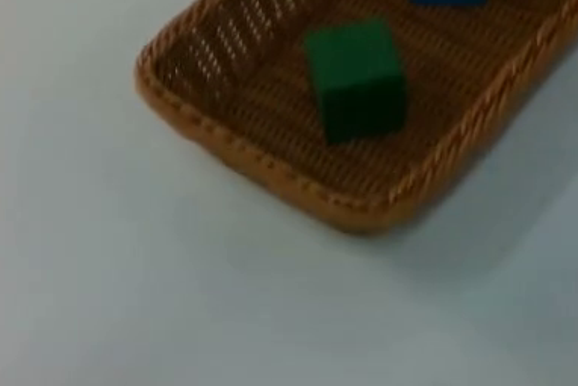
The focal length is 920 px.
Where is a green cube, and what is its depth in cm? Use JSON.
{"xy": [353, 59], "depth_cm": 52.9}
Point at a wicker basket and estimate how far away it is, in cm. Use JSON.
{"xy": [223, 71], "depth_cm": 58.6}
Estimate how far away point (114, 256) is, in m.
0.55
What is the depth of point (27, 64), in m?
0.63
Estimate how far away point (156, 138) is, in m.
0.59
